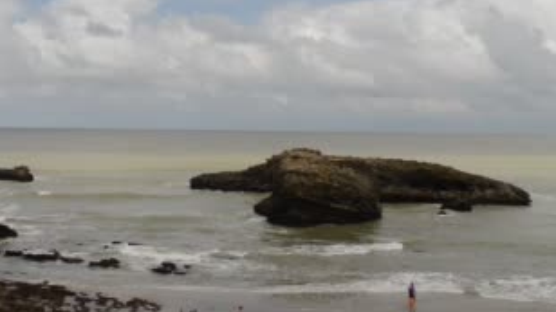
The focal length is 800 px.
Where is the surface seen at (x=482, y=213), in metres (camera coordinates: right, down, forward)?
(15.13, 4.24, 62.29)

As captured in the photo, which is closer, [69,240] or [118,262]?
[118,262]

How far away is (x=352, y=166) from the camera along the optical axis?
6588cm

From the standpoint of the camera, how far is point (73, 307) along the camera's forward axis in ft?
87.9

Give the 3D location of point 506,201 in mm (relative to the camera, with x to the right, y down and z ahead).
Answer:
(18663, 3636, 69060)

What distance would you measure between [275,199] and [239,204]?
12169mm

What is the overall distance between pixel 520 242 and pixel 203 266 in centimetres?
1945

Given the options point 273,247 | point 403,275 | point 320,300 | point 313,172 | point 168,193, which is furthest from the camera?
point 168,193

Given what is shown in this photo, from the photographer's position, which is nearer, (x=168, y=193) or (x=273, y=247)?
(x=273, y=247)

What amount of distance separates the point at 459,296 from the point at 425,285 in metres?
2.09

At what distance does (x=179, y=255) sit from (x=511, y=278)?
15.3 meters

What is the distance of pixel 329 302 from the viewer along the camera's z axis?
29917mm

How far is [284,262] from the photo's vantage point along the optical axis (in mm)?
38449

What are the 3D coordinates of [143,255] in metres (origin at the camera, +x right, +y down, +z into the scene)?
(-6.65, 4.91, 39.41)

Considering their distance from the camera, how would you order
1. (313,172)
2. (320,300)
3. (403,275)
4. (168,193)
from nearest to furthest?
1. (320,300)
2. (403,275)
3. (313,172)
4. (168,193)

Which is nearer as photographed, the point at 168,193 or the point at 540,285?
the point at 540,285

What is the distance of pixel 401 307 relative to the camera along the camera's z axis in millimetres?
29420

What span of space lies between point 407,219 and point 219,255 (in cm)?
2113

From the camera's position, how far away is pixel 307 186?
173 feet

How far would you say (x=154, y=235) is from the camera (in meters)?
46.5

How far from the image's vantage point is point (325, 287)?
32.6 metres

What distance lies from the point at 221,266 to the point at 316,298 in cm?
780

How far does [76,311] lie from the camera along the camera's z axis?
85.8 feet
